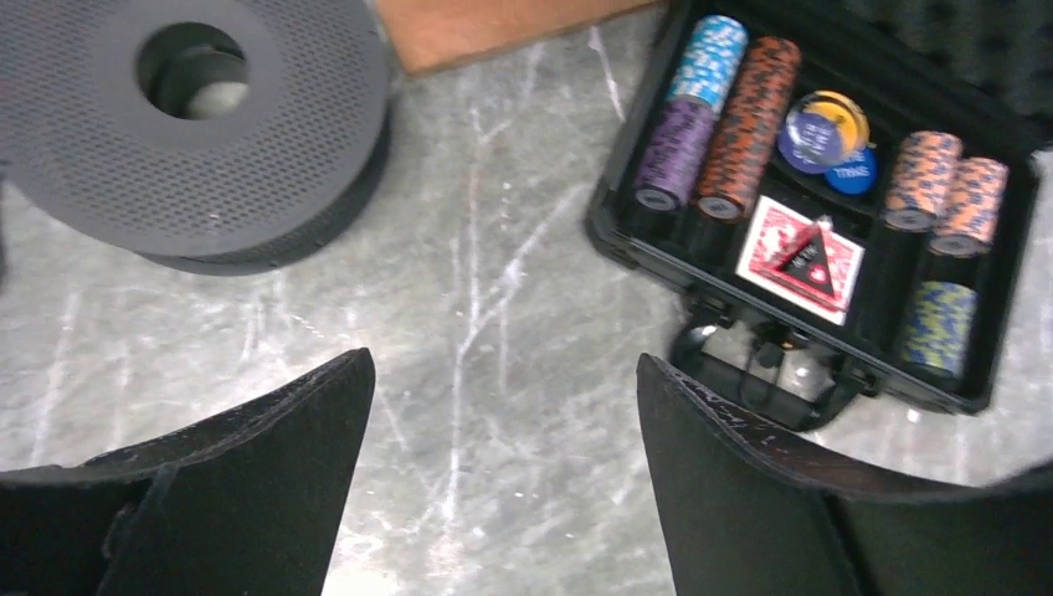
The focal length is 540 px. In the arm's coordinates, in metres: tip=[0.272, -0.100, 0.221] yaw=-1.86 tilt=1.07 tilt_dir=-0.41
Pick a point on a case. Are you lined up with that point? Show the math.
Case: pixel (621, 236)
Where the gripper would land, going straight down: (447, 381)
Offset right in the image ≈ 0.101 m
Offset up in the image ≈ 0.089 m
Image right, in the arm's axes = (cos(yaw), sin(yaw)) = (cos(-1.86), sin(-1.86)) = (-0.285, -0.958)
Image up, in the arm's axes = (-sin(yaw), cos(yaw)) = (0.958, -0.285)
Move = offset right * image right + offset up * image up = 0.101 * (-0.285, -0.958) + 0.089 * (0.958, -0.285) = (0.056, -0.122) m
Goal = tip + move = (0.272, -0.100) + (0.056, -0.122) = (0.328, -0.222) m
Distance to move = sqrt(0.056^2 + (-0.122)^2) = 0.134 m
Lined up (within 0.02 m)? 0.134 >= 0.02, so no
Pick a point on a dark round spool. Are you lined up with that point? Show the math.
Dark round spool: pixel (186, 124)
Where the gripper would land, going straight down: (447, 381)
Offset right in the image ≈ -0.144 m
Offset up in the image ≈ 0.127 m
Image right, in the arm's axes = (cos(yaw), sin(yaw)) = (cos(-1.86), sin(-1.86)) = (-0.285, -0.958)
Image up, in the arm's axes = (-sin(yaw), cos(yaw)) = (0.958, -0.285)
Move = offset right * image right + offset up * image up = -0.144 * (-0.285, -0.958) + 0.127 * (0.958, -0.285) = (0.163, 0.102) m
Goal = tip + move = (0.272, -0.100) + (0.163, 0.102) = (0.435, 0.002) m
Distance to move = sqrt(0.163^2 + 0.102^2) = 0.192 m
Lined up (within 0.02 m)? 0.192 >= 0.02, so no
